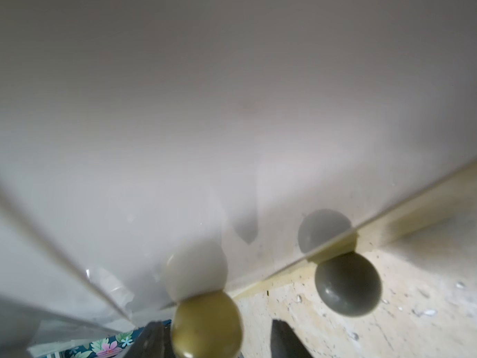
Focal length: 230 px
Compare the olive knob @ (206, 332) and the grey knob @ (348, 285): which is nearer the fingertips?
The olive knob
